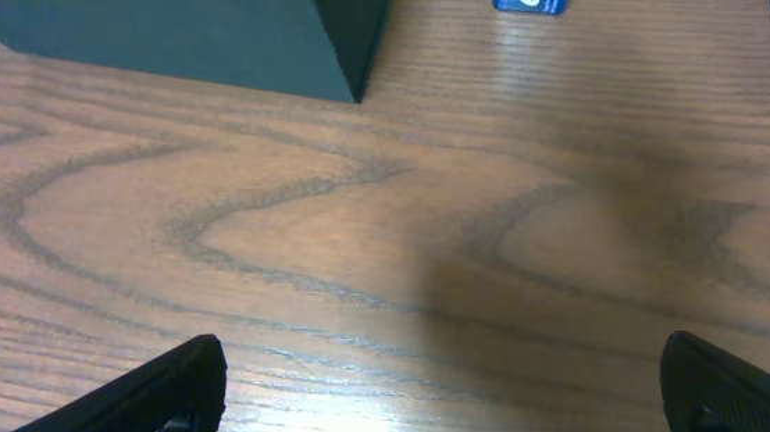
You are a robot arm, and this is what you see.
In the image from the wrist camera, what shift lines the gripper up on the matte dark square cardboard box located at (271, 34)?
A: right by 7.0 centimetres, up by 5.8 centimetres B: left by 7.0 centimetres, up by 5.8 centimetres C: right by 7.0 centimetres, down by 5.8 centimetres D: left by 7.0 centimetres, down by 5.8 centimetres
B

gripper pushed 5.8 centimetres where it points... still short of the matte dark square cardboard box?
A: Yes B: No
A

